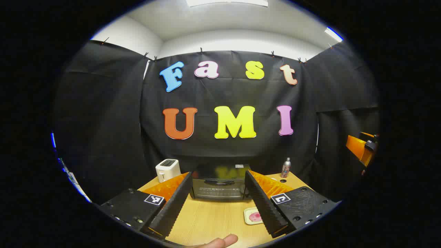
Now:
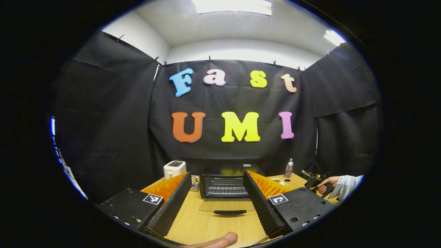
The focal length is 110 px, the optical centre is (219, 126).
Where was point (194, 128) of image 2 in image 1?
[186, 125]
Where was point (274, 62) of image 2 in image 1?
[272, 52]
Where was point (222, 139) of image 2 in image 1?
[216, 135]
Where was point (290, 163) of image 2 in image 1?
[287, 162]
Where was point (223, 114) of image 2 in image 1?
[216, 109]
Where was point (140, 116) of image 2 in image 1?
[132, 115]
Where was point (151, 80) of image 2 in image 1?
[141, 77]
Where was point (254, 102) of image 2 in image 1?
[250, 95]
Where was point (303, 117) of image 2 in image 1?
[304, 111]
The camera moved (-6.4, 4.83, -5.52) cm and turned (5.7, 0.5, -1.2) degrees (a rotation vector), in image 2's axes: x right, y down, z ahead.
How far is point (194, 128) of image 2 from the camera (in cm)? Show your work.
Match in image 1: (186, 125)
Lens distortion: small
With the camera's turn undone = (186, 125) rotated by (-5.7, -0.5, 1.2) degrees = (185, 135)
Disparity in x = 185 − 194 = -9 px, too small to triangulate
Estimated depth ≈ 90.0 cm
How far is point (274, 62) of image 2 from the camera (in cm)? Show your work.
Match in image 1: (272, 52)
Lens distortion: too large to triangulate
Estimated depth ≈ 108.3 cm
